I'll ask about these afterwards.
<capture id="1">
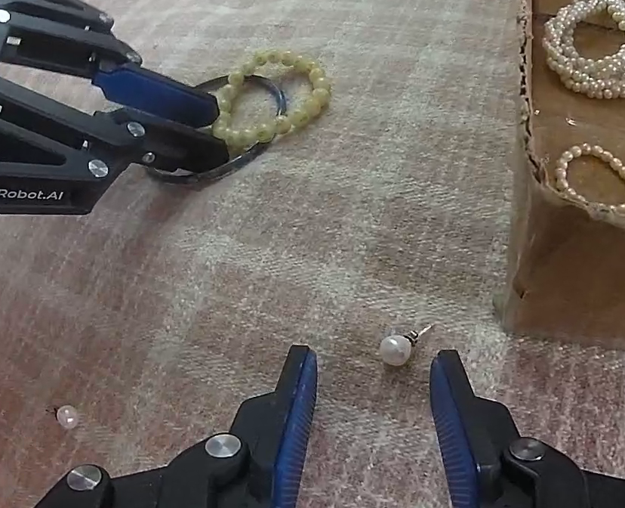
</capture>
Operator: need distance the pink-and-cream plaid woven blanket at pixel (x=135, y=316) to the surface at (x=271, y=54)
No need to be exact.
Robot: roughly 145 millimetres
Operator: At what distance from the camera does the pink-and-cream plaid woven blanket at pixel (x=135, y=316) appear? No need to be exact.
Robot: Roughly 158 millimetres.
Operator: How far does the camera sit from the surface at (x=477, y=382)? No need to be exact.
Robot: I'd estimate 121 millimetres.
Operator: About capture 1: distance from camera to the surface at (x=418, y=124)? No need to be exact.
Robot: Approximately 173 millimetres.
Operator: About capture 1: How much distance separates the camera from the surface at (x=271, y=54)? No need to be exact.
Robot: I'd say 222 millimetres.
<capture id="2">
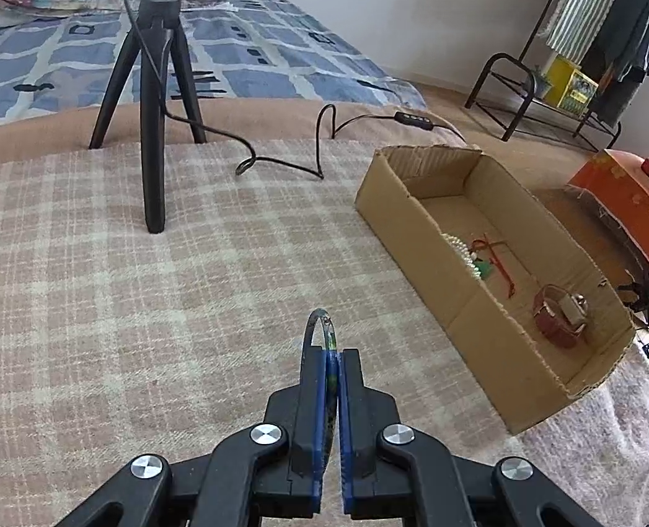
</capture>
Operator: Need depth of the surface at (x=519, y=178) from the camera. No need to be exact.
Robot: About 1386 millimetres.
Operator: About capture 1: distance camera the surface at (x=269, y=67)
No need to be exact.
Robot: Depth: 215 millimetres.
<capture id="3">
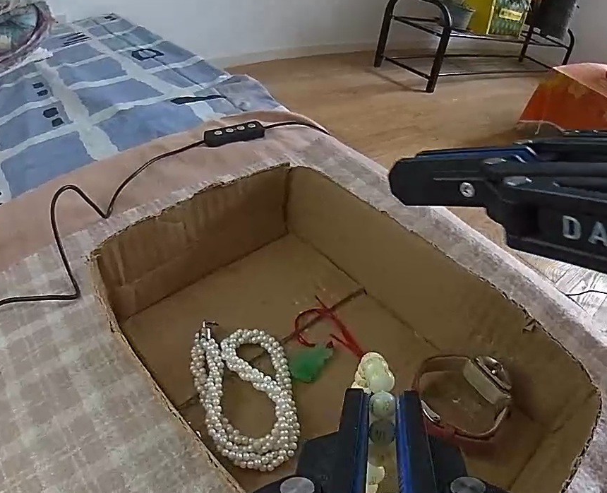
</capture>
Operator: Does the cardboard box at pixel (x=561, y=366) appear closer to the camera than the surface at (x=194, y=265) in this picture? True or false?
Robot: True.
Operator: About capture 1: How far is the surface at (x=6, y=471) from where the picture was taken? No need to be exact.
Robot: Depth: 137 millimetres.
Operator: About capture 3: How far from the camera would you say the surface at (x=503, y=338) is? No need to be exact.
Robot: Somewhere near 233 millimetres.
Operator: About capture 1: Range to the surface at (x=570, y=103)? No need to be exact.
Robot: The camera is 158 millimetres from the surface at (x=570, y=103).
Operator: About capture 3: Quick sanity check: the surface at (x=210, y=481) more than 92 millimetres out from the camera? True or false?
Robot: True.
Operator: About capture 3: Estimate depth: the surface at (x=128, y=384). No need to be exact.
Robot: 240 millimetres from the camera.
